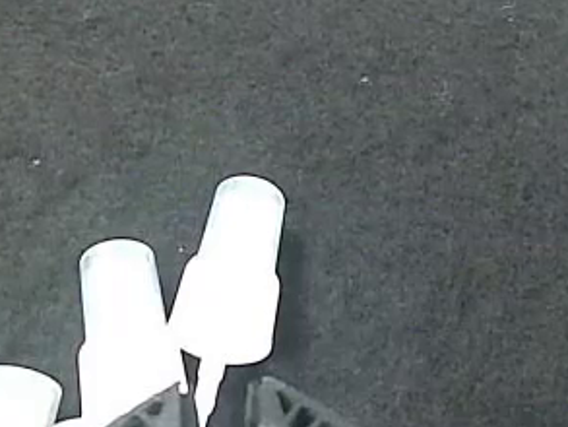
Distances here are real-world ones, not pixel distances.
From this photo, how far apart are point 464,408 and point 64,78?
14.2cm

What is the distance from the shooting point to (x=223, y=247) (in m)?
0.208

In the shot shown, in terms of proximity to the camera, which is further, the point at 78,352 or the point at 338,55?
the point at 338,55

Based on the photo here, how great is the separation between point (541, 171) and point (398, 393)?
75mm

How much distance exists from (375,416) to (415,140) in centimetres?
8.0

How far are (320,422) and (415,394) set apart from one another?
8.1 centimetres

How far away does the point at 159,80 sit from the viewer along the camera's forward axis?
25.2 centimetres

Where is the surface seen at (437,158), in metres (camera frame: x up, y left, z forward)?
(0.015, -0.041, 0.237)

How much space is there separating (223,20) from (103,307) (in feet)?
0.346

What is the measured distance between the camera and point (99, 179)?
0.233 metres

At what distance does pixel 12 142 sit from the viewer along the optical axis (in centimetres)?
24.0

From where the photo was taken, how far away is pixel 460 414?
0.649ft

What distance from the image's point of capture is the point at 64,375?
20.2cm

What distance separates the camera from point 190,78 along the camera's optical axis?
0.825 feet

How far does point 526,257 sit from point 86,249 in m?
0.110

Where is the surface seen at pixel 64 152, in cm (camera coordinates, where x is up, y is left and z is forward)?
(1.6, 5.9, 23.8)

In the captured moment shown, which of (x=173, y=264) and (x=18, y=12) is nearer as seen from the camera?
(x=173, y=264)

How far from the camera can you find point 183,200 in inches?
9.01

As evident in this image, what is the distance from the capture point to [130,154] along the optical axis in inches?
9.34

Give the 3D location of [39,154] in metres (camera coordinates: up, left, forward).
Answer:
(0.016, 0.065, 0.237)
